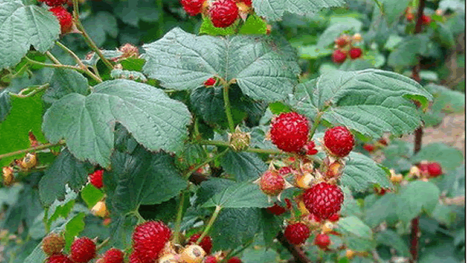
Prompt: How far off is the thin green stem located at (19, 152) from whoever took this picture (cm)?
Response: 45.7 cm

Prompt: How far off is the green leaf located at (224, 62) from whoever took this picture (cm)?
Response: 46.1 cm

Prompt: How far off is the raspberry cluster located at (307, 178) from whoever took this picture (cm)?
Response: 42.6 cm

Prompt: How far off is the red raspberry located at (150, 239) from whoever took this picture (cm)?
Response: 42.6 cm

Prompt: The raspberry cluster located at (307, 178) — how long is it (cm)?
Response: 5.5 cm

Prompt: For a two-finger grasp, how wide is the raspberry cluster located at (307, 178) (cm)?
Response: 3.5 cm

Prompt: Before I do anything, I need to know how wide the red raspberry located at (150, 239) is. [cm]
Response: 1.5 cm

